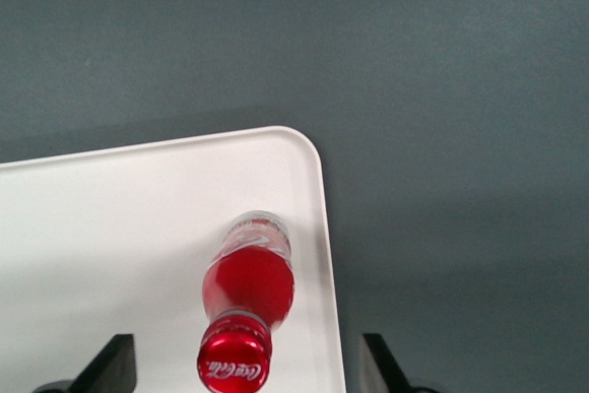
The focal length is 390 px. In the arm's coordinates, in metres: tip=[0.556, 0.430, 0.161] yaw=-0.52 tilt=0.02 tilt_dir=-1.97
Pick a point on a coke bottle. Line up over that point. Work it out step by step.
Coke bottle: at (246, 304)
Going straight down, the gripper lands at: (244, 337)
Error right in the picture ≈ -0.001 m
Error up in the picture ≈ 0.003 m
Picture right, in the arm's axes = (cos(yaw), sin(yaw)) = (cos(-0.52), sin(-0.52)) = (0.868, -0.497)
Picture up, in the arm's axes = (-sin(yaw), cos(yaw)) = (0.497, 0.868)
Move = error right × picture right + error up × picture up = -0.001 × (0.868, -0.497) + 0.003 × (0.497, 0.868) = (0.001, 0.003) m
New position = tip + move = (0.556, 0.430) + (0.001, 0.003) = (0.557, 0.433) m
Distance to move = √(0.001² + 0.003²) = 0.003 m
Lined up before the move (within 0.02 m)? 0.003 < 0.02, so yes
